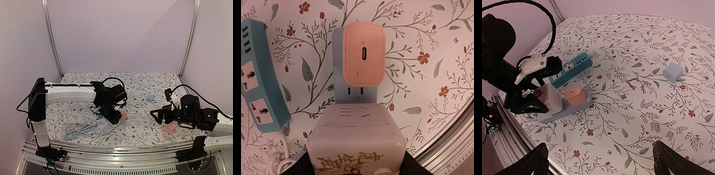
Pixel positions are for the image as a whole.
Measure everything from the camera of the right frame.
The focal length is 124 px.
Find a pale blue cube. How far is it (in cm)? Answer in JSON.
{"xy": [672, 72], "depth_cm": 27.9}
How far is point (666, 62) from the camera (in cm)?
33.4
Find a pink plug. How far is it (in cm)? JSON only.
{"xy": [575, 95], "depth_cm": 28.0}
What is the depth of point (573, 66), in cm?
40.3
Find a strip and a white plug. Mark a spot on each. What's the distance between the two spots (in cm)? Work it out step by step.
Strip: at (567, 110), depth ~ 31.8 cm
White plug: at (549, 98), depth ~ 26.0 cm
Difference in the image plane ~ 4.6 cm
Depth difference = 31.8 - 26.0 = 5.8 cm
Total distance = sqrt(difference in the image plane**2 + depth difference**2) = sqrt(4.6**2 + 5.8**2) = 7.4 cm
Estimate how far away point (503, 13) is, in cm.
49.0
